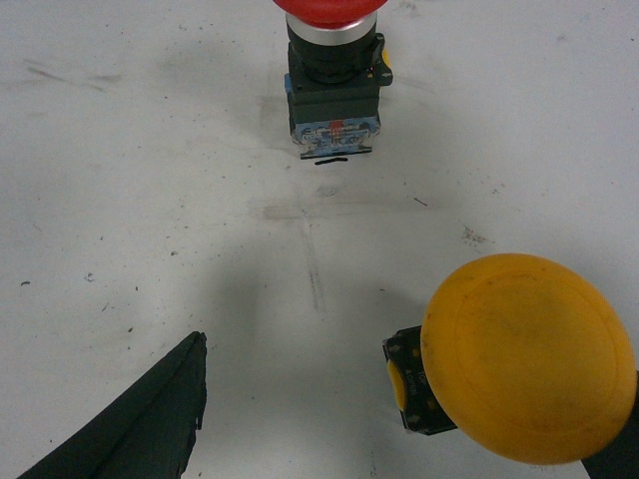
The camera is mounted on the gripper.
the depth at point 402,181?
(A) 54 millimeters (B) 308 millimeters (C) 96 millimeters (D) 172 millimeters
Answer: D
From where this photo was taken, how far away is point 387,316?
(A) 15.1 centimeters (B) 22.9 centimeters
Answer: A
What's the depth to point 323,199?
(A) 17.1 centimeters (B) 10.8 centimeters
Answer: A
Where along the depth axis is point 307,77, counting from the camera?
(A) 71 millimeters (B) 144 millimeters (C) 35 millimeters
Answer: B
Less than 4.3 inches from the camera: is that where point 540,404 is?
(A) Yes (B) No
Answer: A
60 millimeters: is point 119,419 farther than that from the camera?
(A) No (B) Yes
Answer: B
